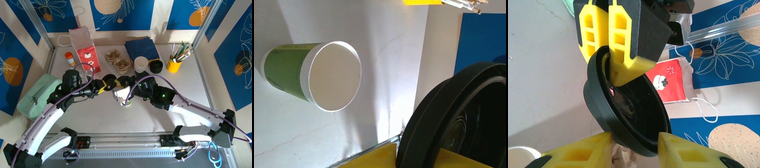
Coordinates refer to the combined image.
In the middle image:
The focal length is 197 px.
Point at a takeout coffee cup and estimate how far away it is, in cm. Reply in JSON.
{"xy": [291, 70], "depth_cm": 21.7}
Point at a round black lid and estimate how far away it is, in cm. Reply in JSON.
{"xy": [468, 117], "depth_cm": 15.6}
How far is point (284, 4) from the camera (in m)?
0.274
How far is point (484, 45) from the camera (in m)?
0.746
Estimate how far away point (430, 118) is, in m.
0.075
